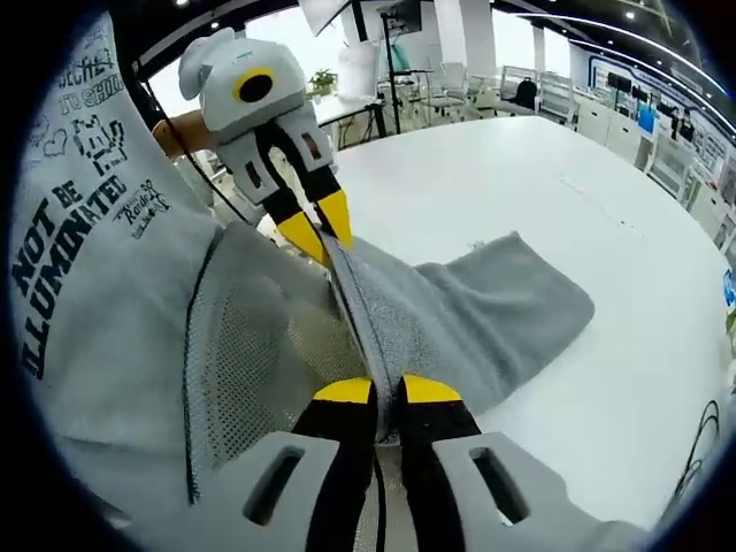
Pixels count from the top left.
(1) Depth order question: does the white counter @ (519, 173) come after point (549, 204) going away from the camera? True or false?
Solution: true
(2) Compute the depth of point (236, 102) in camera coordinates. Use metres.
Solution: 0.109 metres
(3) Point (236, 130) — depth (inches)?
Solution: 5.1 inches
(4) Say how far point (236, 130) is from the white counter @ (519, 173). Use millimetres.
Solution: 584 millimetres
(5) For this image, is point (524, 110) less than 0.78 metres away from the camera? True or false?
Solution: false
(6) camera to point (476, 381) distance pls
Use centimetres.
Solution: 20.6 centimetres
